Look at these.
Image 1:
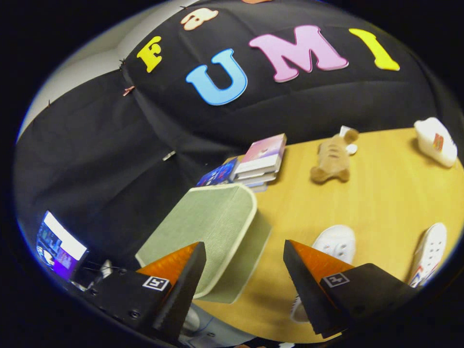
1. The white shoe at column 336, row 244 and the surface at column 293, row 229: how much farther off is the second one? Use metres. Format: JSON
{"estimate_m": 0.115}
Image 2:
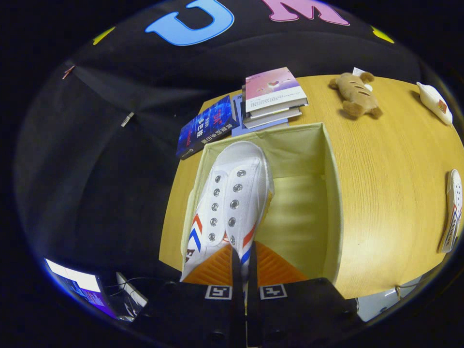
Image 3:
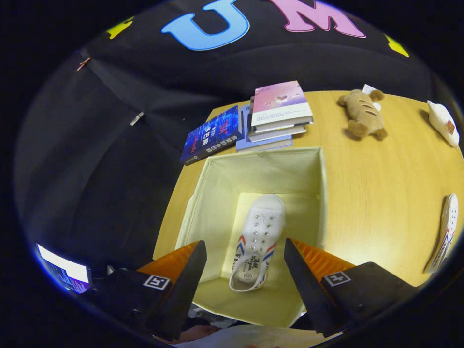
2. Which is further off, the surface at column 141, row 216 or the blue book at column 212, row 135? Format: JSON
{"estimate": "surface at column 141, row 216"}
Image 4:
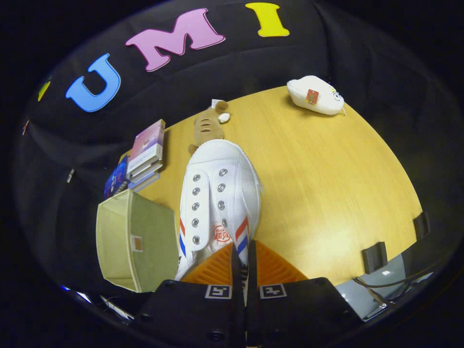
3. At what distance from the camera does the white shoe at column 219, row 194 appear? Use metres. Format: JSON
{"estimate_m": 0.145}
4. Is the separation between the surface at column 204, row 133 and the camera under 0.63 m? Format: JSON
{"estimate": true}
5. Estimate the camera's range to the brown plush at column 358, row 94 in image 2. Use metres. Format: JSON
{"estimate_m": 0.267}
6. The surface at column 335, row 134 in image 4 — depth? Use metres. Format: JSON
{"estimate_m": 0.373}
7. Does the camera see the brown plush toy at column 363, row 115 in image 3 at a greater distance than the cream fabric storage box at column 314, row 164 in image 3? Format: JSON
{"estimate": true}
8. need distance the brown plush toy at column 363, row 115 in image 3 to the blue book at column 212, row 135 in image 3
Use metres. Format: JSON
{"estimate_m": 0.478}
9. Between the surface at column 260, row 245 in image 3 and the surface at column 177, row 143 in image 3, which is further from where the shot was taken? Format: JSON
{"estimate": "surface at column 177, row 143 in image 3"}
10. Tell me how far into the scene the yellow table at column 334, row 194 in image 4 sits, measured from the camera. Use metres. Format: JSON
{"estimate_m": 0.295}
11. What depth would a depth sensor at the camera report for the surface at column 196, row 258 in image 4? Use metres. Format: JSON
{"estimate_m": 0.118}
